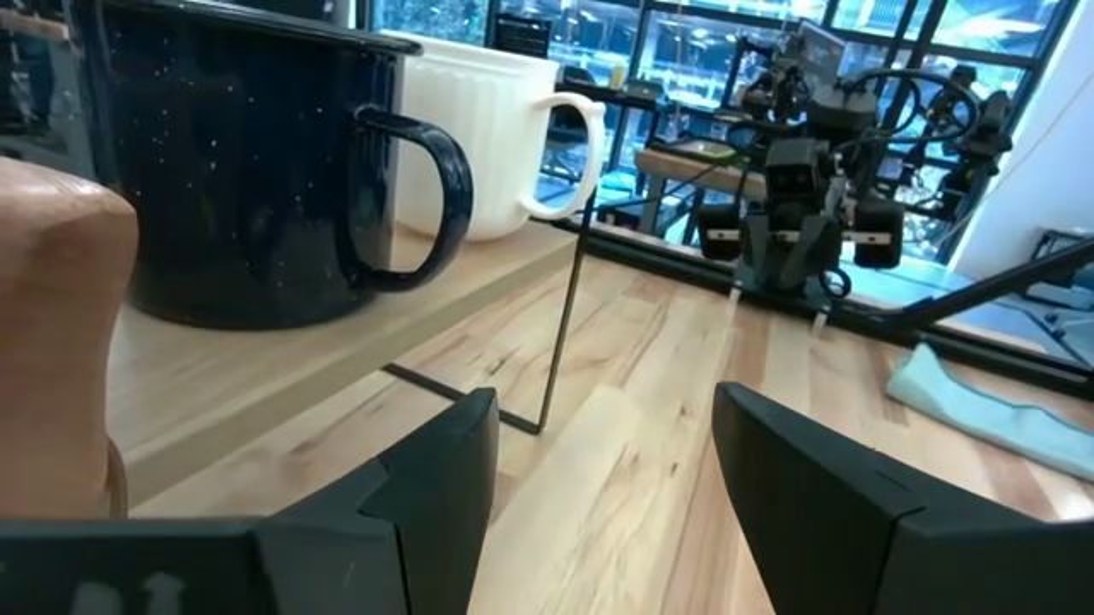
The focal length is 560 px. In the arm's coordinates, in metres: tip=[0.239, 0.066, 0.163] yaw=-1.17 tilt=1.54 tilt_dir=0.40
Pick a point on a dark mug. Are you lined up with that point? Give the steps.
Dark mug: at (245, 122)
Where the gripper would land if it went straight down: below the picture
Offset right in the picture ≈ -0.099 m
Offset up in the picture ≈ 0.057 m
Picture right, in the arm's axes = (cos(yaw), sin(yaw)) = (cos(-1.17), sin(-1.17)) = (0.390, -0.921)
Picture up, in the arm's axes = (-sin(yaw), cos(yaw)) = (0.921, 0.390)
Move = offset right × picture right + offset up × picture up = -0.099 × (0.390, -0.921) + 0.057 × (0.921, 0.390) = (0.014, 0.113) m
Target = tip + move = (0.239, 0.066) + (0.014, 0.113) = (0.253, 0.179) m
Distance to move = √(0.014² + 0.113²) = 0.114 m
Lined up (within 0.02 m)? 0.114 ≥ 0.02, so no
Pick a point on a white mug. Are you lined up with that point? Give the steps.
White mug: at (476, 91)
Where the gripper would land if it went straight down: below the picture
Offset right in the picture ≈ -0.055 m
Offset up in the picture ≈ 0.170 m
Picture right, in the arm's axes = (cos(yaw), sin(yaw)) = (cos(-1.17), sin(-1.17)) = (0.390, -0.921)
Picture up, in the arm's axes = (-sin(yaw), cos(yaw)) = (0.921, 0.390)
Move = offset right × picture right + offset up × picture up = -0.055 × (0.390, -0.921) + 0.170 × (0.921, 0.390) = (0.135, 0.117) m
Target = tip + move = (0.239, 0.066) + (0.135, 0.117) = (0.374, 0.183) m
Distance to move = √(0.135² + 0.117²) = 0.179 m
Lined up (within 0.02 m)? 0.179 ≥ 0.02, so no
